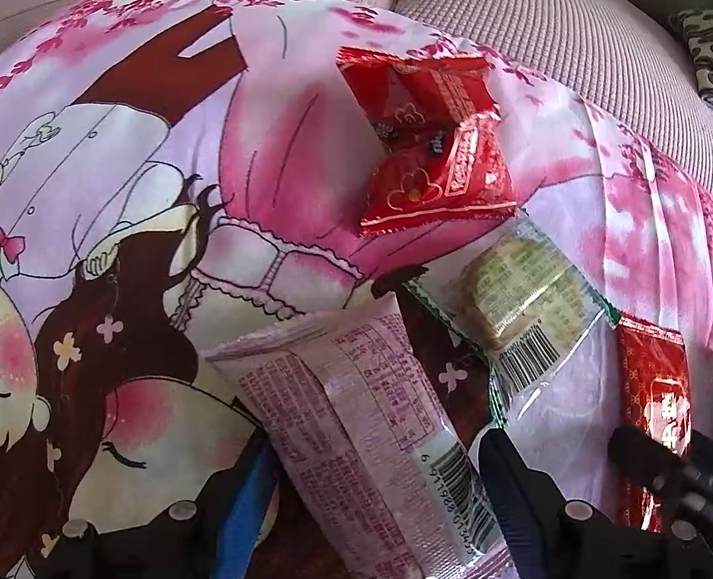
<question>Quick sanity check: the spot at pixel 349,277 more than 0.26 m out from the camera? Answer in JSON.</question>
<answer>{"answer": false}</answer>
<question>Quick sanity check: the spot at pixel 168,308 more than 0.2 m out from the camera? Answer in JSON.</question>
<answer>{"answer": false}</answer>
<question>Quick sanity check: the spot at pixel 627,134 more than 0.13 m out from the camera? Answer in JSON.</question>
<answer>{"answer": true}</answer>
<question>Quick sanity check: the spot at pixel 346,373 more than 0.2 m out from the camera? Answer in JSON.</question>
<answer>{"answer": false}</answer>
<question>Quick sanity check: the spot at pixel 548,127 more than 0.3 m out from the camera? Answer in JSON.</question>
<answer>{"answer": false}</answer>
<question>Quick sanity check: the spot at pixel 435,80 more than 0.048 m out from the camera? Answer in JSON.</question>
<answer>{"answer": true}</answer>
